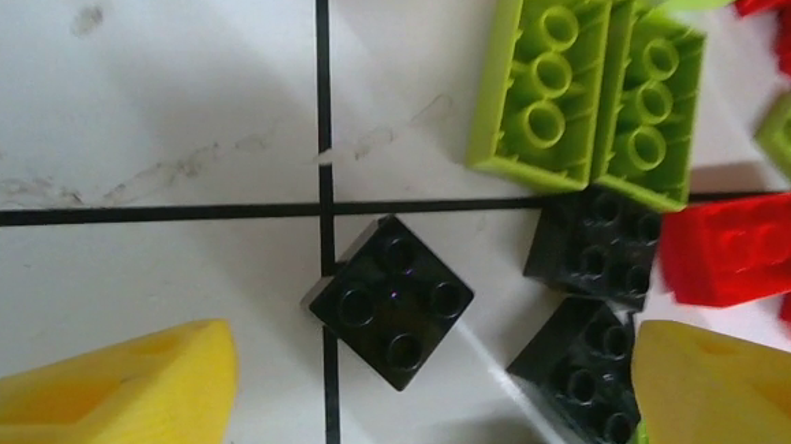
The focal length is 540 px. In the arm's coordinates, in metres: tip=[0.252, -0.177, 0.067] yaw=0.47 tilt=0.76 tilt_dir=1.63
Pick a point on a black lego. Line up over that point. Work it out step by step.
Black lego: pixel (394, 299)
Where the gripper would land: (373, 325)
Offset right in the picture ≈ 0.006 m
Offset up in the picture ≈ 0.006 m
Picture right, in the arm's axes = (cos(yaw), sin(yaw)) = (cos(0.47), sin(0.47)) = (0.892, 0.453)
Picture up, in the arm's axes = (-sin(yaw), cos(yaw)) = (-0.453, 0.892)
Move = offset right × picture right + offset up × picture up = 0.006 × (0.892, 0.453) + 0.006 × (-0.453, 0.892) = (0.003, 0.008) m
Goal = tip + move = (0.252, -0.177) + (0.003, 0.008) = (0.255, -0.169) m
Distance to move = √(0.003² + 0.008²) = 0.009 m
Lined up before moving (within 0.02 m)? 0.009 < 0.02, so yes
